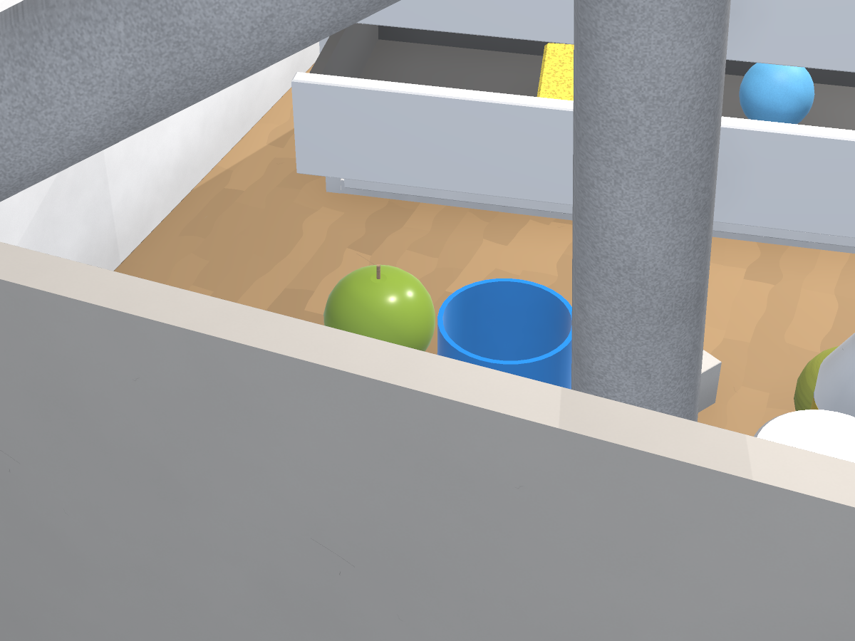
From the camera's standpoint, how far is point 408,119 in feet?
3.118

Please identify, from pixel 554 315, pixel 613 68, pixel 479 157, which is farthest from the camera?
pixel 479 157

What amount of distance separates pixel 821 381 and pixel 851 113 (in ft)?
1.027

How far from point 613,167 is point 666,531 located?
0.429 ft

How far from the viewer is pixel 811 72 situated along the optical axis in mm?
1082

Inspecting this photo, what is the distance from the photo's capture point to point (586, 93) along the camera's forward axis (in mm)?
528

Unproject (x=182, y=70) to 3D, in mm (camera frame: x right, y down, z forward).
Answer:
(-75, -77, 463)

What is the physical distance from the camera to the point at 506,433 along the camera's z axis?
49.9 cm

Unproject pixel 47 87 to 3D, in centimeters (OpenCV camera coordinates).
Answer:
(-11.5, -7.1, 45.7)

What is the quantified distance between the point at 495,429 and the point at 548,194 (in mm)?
481

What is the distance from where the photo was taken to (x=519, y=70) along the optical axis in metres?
1.102

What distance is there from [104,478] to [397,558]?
0.127 m

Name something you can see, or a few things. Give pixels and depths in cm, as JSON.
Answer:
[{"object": "ball", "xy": [776, 93], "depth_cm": 100.1}]

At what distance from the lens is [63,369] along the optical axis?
568mm

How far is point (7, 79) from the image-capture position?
0.457 metres

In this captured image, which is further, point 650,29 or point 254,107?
point 254,107

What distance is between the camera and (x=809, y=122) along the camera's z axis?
41.11 inches

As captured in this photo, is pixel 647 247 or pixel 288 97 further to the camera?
pixel 288 97
